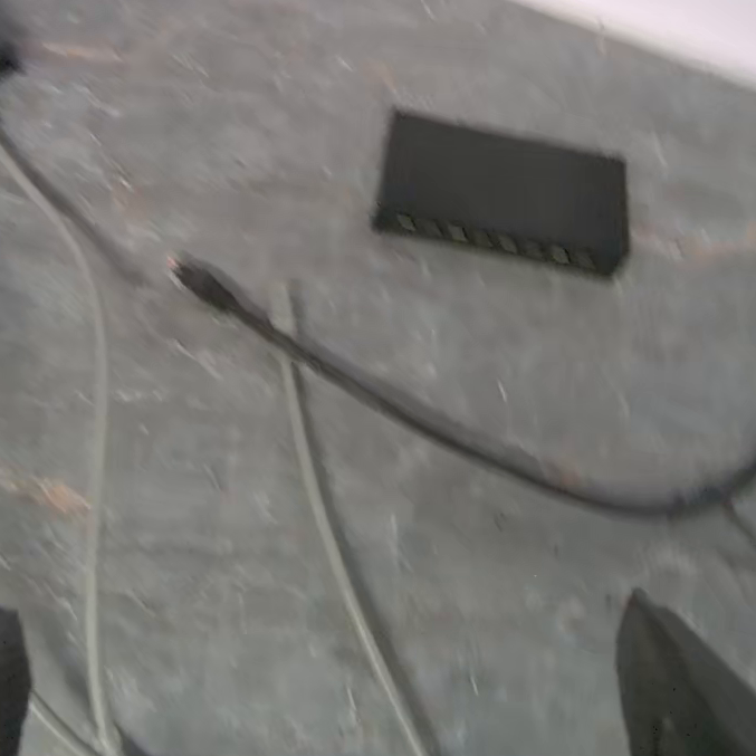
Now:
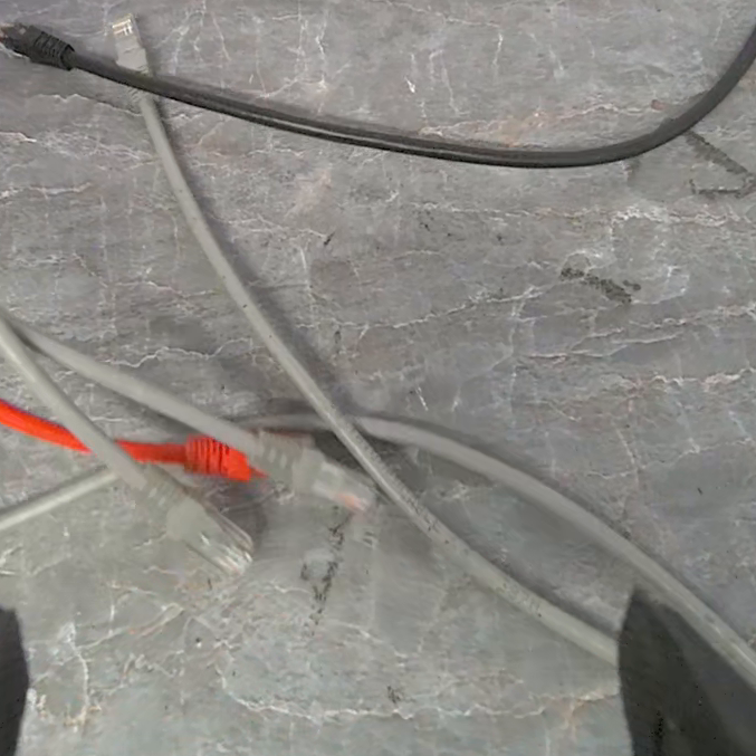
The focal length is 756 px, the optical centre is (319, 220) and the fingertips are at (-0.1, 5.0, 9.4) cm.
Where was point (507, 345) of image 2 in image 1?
[550, 653]
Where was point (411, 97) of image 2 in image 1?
[501, 403]
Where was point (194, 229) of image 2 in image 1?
[305, 474]
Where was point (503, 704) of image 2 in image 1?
out of view
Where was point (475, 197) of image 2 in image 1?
[541, 509]
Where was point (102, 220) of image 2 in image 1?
[233, 442]
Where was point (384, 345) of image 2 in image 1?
[450, 625]
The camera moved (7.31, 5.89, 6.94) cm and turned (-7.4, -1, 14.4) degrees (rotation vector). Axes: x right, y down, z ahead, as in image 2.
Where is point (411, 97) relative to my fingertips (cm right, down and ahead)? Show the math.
Match in image 1: (501, 403)
Lens distortion: small, but non-square pixels can throw off triangulation
Depth ≈ 31.9 cm
Right of the camera ≈ 3.9 cm
Down from the camera ≈ -4.9 cm
From the fingertips = (right, down, depth) − fingertips = (3.9, -4.9, 31.9) − (-0.1, 5.0, 9.4) = (4.0, -9.9, 22.5) cm
Would closing now pinch that exact spot? no
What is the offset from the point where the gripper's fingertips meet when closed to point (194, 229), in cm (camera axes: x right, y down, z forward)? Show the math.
Match in image 1: (305, 474)
Lens distortion: small
Corrected for the turn = (305, 474) rotated by (7.4, 1, -14.4) degrees = (368, 364)
Parallax in x = 368 − 194 = 174 px
Pixels from centre = 368 − 319 = 49 px
Depth = (focal length × move right − pixels from centre × move ahead) ÷ parallax = (756 × 7.31 − 49 × 6.94) ÷ 174 = (5526.36 − 340.06) ÷ 174 = 5186.3 ÷ 174 = 29.8 cm
Right of the camera = (x − centre x) × depth ÷ focal length = (194 − 319) × 29.8 ÷ 756 = -4.9 cm
Down from the camera = (y − centre y) × depth ÷ focal length = (229 − 220) × 29.8 ÷ 756 = 0.4 cm
From the fingertips = (right, down, depth) − fingertips = (-4.9, 0.4, 29.8) − (-0.1, 5.0, 9.4) = (-4.8, -4.6, 20.4) cm
Would closing now pinch that exact spot? no
